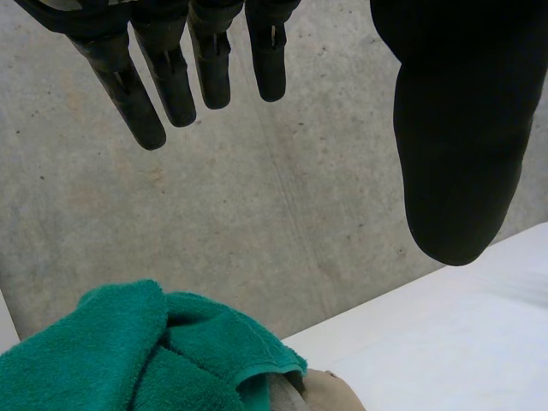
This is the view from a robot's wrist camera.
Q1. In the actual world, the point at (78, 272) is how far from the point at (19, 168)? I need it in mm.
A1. It comes to 221 millimetres.

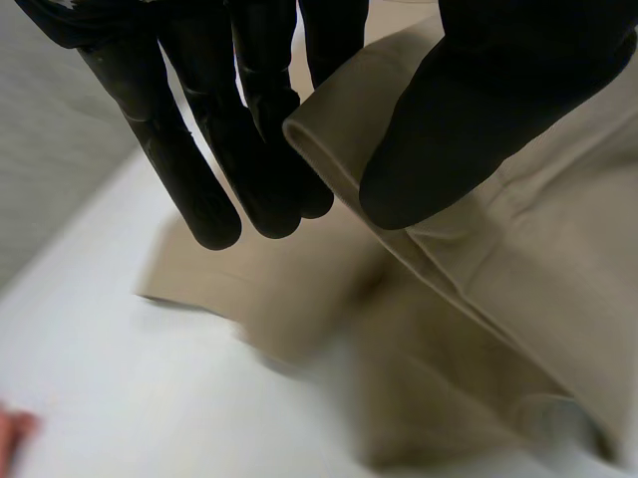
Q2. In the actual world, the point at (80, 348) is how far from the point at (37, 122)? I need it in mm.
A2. It comes to 421 millimetres.

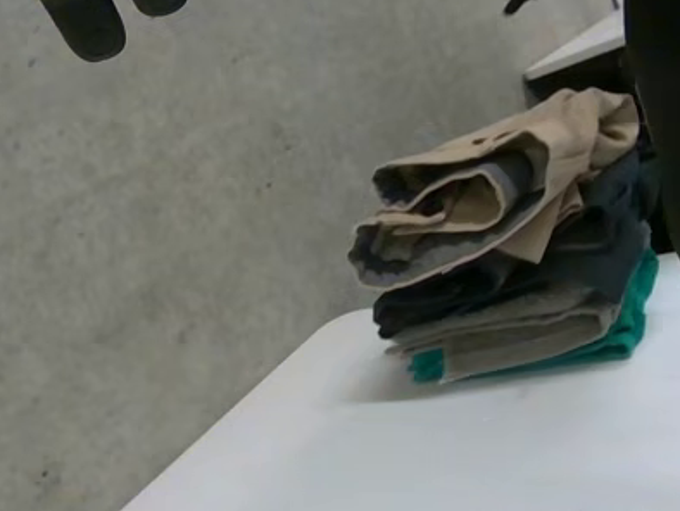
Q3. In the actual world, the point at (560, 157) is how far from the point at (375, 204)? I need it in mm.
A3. It comes to 644 millimetres.

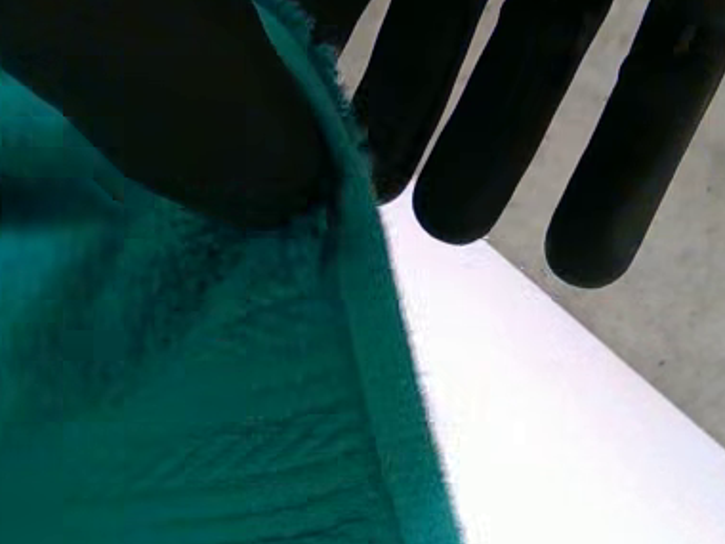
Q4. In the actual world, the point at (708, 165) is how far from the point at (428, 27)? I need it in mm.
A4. It comes to 463 millimetres.

